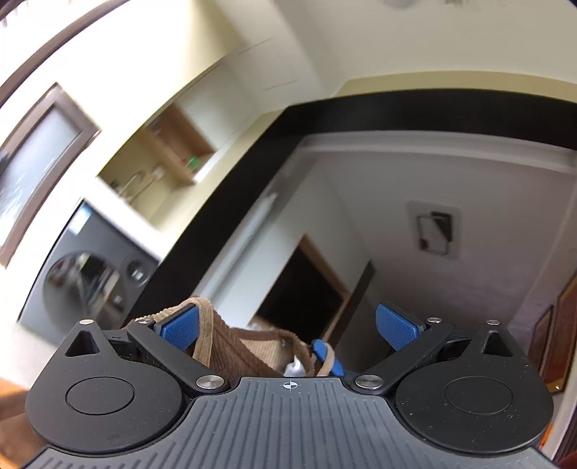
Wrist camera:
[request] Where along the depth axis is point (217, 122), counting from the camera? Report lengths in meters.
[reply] 1.962 meters
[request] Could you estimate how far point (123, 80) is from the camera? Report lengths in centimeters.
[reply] 109.8 centimeters
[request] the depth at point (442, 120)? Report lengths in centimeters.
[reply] 133.6 centimeters
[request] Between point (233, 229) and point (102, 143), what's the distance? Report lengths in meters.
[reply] 1.029 meters
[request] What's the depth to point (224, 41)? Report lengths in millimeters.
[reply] 1444 millimeters
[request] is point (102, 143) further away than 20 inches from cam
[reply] yes
